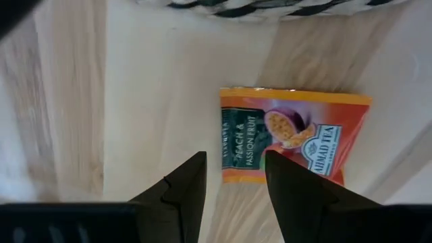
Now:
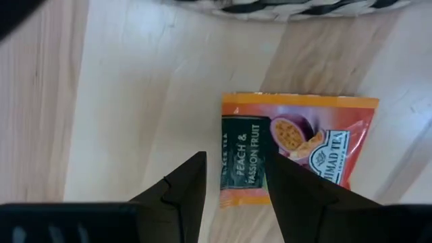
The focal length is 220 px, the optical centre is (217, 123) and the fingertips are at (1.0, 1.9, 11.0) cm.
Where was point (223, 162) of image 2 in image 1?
[223, 146]
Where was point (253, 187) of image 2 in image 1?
[251, 168]
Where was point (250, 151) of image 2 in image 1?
[247, 138]
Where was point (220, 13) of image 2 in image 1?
[214, 17]
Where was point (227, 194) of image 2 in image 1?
[228, 172]
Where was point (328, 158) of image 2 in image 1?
[319, 150]
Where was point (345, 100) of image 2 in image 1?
[339, 97]
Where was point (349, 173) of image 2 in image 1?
[340, 163]
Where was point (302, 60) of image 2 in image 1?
[296, 57]
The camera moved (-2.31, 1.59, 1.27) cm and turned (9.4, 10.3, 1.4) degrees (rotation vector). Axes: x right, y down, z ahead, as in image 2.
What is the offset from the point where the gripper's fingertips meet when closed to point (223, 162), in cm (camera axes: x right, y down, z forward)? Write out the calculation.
In image 1: (223, 146)
Lens distortion: small
Without the rotation = (223, 146) rotated by (-9.4, -10.3, -1.4) degrees = (184, 184)
Parallax in x = 184 − 223 = -39 px
Pixels from centre = 184 − 217 = -33 px
Depth = (focal length × move right − pixels from centre × move ahead) ÷ parallax = (220 × (-2.31) − (-33) × 1.27) ÷ (-39) = (-508.2 − (-41.91)) ÷ (-39) = -466.29 ÷ (-39) = 12.0 cm
Right of the camera = (x − centre x) × depth ÷ focal length = (223 − 217) × 12.0 ÷ 220 = 0.3 cm
Down from the camera = (y − centre y) × depth ÷ focal length = (162 − 123) × 12.0 ÷ 220 = 2.1 cm
Offset = (right, down, depth) − fingertips = (0.3, 2.1, 12.0) − (1.0, 1.9, 11.0) = (-0.7, 0.2, 1.0) cm
Would the fingertips close on that exact spot? maybe
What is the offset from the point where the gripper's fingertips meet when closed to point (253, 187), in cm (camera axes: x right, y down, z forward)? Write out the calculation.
In image 1: (251, 168)
Lens distortion: small
Without the rotation = (251, 168) rotated by (-9.4, -10.3, -1.4) degrees = (213, 206)
Parallax in x = 213 − 253 = -40 px
Pixels from centre = 213 − 217 = -4 px
Depth = (focal length × move right − pixels from centre × move ahead) ÷ parallax = (220 × (-2.31) − (-4) × 1.27) ÷ (-40) = (-508.2 − (-5.08)) ÷ (-40) = -503.12 ÷ (-40) = 12.6 cm
Right of the camera = (x − centre x) × depth ÷ focal length = (253 − 217) × 12.6 ÷ 220 = 2.1 cm
Down from the camera = (y − centre y) × depth ÷ focal length = (187 − 123) × 12.6 ÷ 220 = 3.7 cm
Offset = (right, down, depth) − fingertips = (2.1, 3.7, 12.6) − (1.0, 1.9, 11.0) = (1.1, 1.8, 1.6) cm
Would the fingertips close on that exact spot? no
